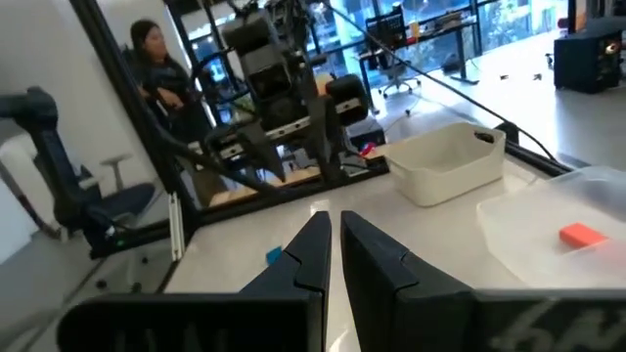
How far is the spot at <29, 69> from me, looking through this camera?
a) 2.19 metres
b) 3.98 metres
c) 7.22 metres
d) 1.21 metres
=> a)
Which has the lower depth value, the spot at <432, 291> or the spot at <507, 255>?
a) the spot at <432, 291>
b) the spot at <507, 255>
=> a)
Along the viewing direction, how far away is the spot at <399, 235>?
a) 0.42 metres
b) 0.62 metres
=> a)
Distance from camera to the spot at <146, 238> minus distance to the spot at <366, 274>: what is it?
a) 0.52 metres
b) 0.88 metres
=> a)
